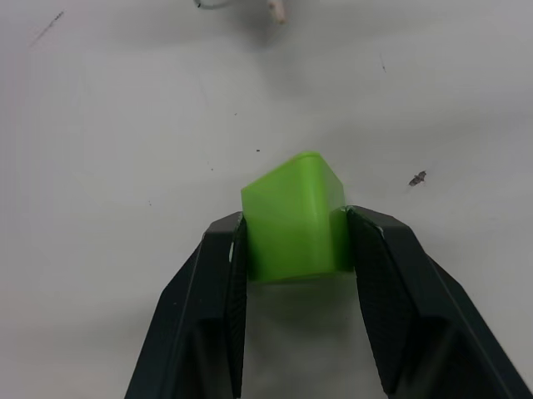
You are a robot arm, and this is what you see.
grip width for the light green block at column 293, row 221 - 2.8 cm
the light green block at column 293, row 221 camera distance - 8.1 cm
